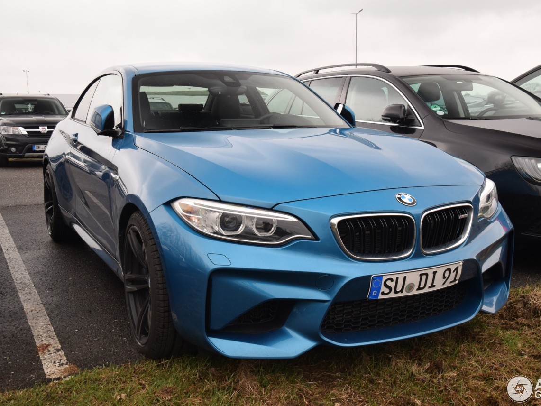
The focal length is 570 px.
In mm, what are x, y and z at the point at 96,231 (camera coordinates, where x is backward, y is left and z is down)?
(-3621, 1105, 182)

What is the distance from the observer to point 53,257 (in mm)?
4655

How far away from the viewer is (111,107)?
3445mm

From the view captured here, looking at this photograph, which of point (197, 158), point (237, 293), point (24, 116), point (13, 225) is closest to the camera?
point (237, 293)

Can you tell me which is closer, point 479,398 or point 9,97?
point 479,398

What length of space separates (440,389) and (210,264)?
1151 mm

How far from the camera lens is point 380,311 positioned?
244cm

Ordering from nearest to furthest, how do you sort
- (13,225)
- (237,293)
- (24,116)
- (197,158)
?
1. (237,293)
2. (197,158)
3. (13,225)
4. (24,116)

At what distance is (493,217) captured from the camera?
2.84m

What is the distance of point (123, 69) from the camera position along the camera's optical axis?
153 inches

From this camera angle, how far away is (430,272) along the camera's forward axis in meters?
2.40

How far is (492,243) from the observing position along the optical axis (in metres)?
2.69

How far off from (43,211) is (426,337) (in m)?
5.07

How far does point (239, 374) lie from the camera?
101 inches

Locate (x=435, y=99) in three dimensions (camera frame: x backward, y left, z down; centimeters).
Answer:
(-510, -148, -93)

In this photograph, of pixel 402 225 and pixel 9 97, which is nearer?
pixel 402 225

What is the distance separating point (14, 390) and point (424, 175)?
6.89ft

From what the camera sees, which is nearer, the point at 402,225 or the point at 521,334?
the point at 402,225

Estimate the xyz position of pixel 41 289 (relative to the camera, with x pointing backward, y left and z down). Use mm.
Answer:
(-3922, 1571, 595)

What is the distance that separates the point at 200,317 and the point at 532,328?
1867mm

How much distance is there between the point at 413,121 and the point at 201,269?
3.22m

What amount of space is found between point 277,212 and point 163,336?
805 mm

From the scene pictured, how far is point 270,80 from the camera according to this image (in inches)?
165
